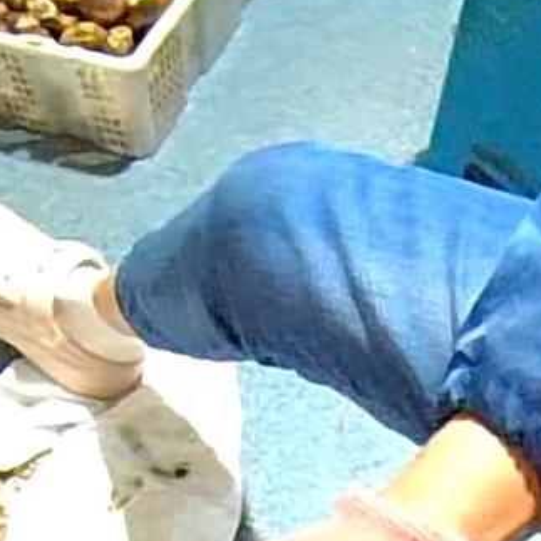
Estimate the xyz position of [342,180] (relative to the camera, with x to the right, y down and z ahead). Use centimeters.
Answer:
(3.5, -4.4, 49.4)

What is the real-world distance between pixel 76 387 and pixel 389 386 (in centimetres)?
48.3

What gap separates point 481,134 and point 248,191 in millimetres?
517

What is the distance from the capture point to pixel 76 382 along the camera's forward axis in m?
0.910

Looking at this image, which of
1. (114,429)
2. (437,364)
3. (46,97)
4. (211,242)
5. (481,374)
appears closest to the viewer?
(481,374)

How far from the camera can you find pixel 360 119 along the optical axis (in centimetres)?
114.9

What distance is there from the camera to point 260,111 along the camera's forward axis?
1.162 m

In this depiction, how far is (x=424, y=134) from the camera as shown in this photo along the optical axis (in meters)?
1.135

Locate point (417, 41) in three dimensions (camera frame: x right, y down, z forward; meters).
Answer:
(0.178, -0.278, 1.229)

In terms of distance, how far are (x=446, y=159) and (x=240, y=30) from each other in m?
0.362

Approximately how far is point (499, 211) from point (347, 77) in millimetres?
730

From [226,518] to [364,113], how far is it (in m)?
0.513

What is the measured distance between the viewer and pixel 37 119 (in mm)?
1130

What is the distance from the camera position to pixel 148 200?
1089mm

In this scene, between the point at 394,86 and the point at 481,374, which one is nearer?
the point at 481,374

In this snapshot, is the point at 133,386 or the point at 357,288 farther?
the point at 133,386

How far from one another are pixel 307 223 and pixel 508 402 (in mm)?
184

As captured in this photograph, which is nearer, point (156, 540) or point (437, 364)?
point (437, 364)

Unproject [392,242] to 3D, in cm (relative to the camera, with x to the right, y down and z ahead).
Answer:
(5.7, -1.3, 47.5)

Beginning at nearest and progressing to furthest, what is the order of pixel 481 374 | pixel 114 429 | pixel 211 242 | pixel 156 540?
pixel 481 374, pixel 211 242, pixel 156 540, pixel 114 429

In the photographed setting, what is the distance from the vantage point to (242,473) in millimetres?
899

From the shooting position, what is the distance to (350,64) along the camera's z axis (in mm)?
1198

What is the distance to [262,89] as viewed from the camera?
3.870ft
